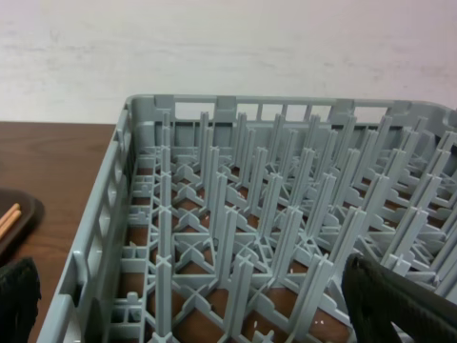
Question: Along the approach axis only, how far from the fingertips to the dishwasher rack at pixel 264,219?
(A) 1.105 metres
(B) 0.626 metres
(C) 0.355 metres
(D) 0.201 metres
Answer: (D)

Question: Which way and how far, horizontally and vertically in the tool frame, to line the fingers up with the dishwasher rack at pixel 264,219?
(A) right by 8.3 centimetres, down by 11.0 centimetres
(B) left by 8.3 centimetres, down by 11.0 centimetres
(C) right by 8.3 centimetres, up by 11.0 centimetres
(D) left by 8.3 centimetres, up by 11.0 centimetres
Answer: (A)

